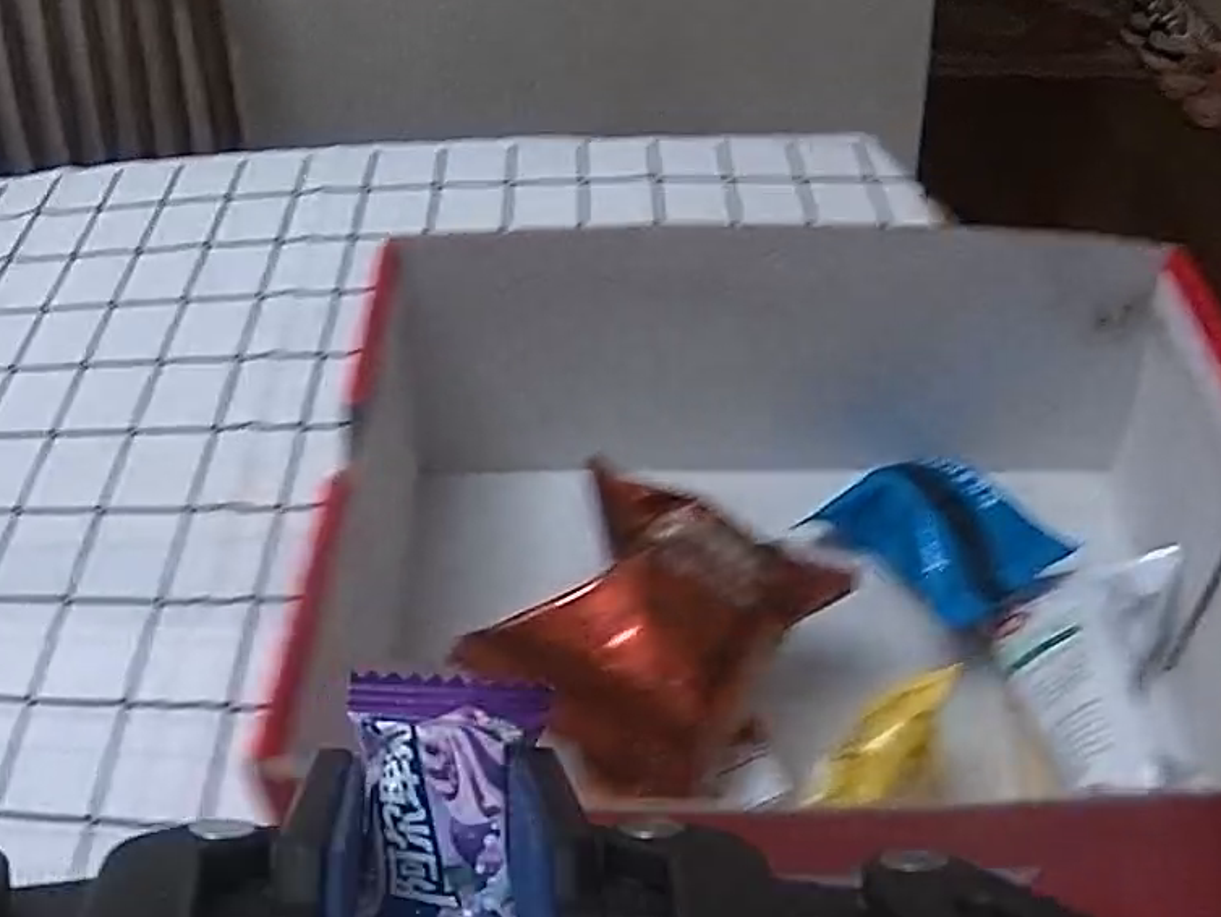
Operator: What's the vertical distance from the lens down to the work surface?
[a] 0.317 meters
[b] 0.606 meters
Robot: a
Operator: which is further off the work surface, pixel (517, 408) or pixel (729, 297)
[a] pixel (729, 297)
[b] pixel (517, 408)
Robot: a
